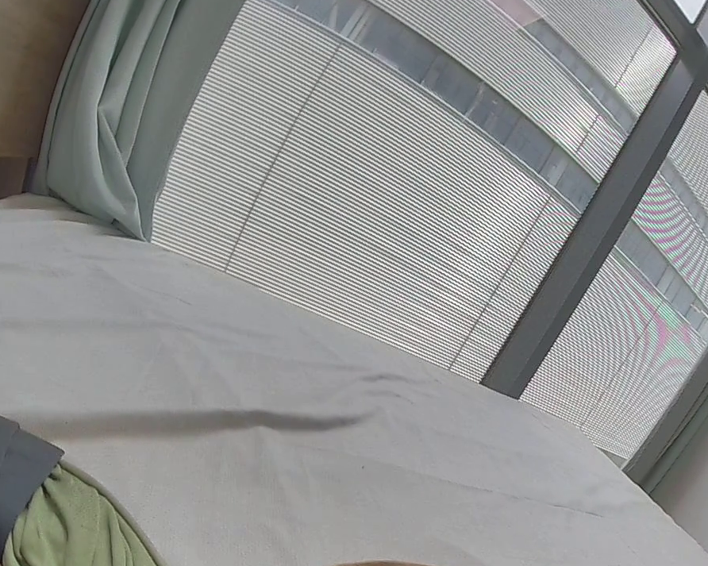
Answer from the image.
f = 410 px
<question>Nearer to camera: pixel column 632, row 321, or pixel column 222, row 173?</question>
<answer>Pixel column 222, row 173</answer>
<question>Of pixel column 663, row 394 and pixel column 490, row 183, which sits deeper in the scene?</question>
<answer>Pixel column 663, row 394</answer>
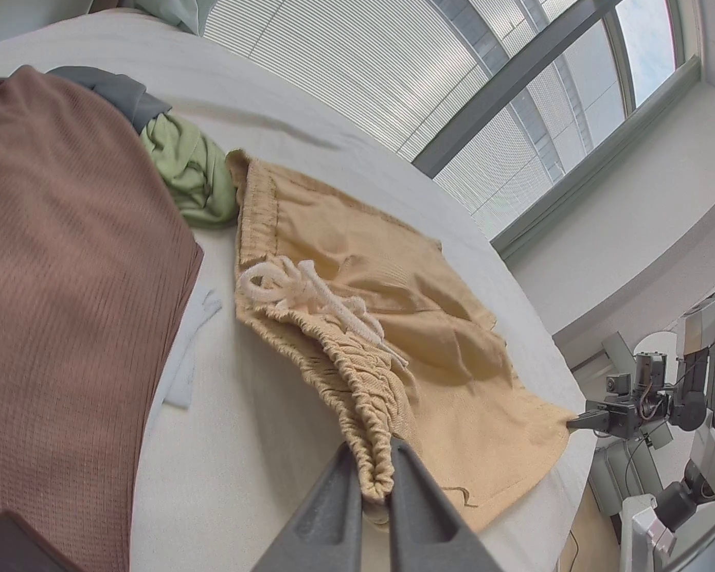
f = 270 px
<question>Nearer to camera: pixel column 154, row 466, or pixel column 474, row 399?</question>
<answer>Pixel column 154, row 466</answer>
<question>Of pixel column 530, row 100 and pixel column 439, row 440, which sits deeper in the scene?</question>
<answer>Pixel column 530, row 100</answer>
